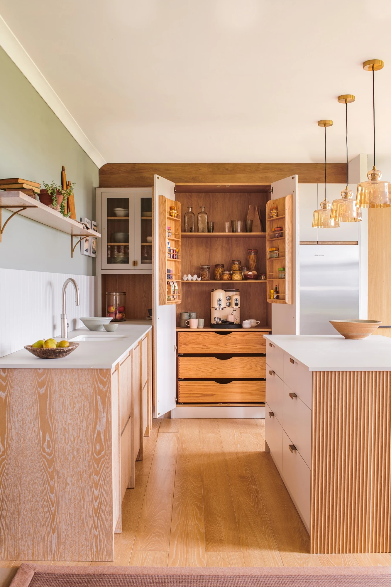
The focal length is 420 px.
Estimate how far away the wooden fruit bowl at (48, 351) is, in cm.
191.2
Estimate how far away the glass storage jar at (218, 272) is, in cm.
433.6
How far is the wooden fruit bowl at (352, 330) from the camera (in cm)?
279.7
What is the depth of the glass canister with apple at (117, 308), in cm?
406.2
